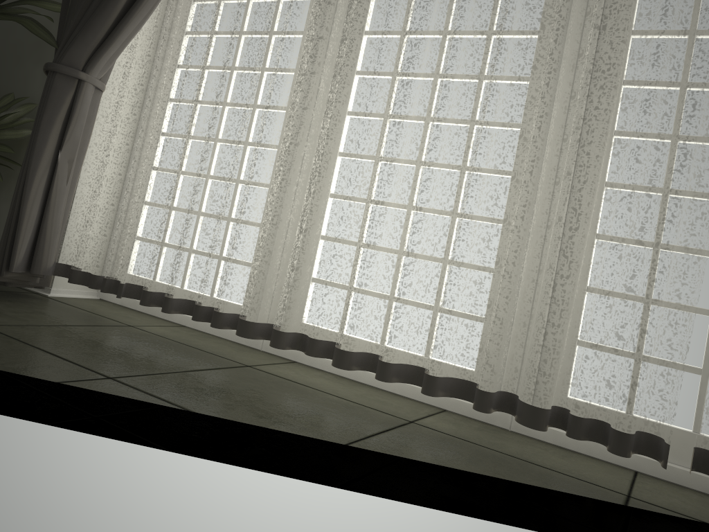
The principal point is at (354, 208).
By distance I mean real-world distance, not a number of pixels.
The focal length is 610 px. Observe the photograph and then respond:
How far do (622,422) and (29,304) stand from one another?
2118mm

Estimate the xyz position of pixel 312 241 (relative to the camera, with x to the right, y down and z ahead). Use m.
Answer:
(-0.14, 0.11, 2.01)

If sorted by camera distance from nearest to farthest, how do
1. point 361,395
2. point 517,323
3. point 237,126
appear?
point 517,323
point 361,395
point 237,126

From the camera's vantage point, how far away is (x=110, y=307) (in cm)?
272

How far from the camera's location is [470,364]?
1777mm

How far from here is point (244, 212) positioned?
2154mm

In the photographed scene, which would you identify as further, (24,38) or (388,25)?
(24,38)

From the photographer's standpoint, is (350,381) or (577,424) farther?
(350,381)

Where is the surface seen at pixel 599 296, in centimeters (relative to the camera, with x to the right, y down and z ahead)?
(63, 23, 159)

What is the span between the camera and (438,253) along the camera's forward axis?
6.15 feet

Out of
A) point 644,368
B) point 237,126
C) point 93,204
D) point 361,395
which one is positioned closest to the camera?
point 644,368

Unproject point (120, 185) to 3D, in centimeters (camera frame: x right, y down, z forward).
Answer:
(-96, -9, 251)

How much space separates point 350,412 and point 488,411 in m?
0.39

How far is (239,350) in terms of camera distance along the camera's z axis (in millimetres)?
2334

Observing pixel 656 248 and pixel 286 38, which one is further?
pixel 286 38

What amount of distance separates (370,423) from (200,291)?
2.78 feet

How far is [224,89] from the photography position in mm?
2297

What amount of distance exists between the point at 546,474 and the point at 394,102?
1138 mm

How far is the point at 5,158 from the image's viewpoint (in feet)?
9.09

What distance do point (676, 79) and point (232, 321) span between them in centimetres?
158

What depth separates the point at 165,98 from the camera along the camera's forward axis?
8.31 feet

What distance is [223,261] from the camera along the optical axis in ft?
7.33

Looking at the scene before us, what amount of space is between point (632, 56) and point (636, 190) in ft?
1.31
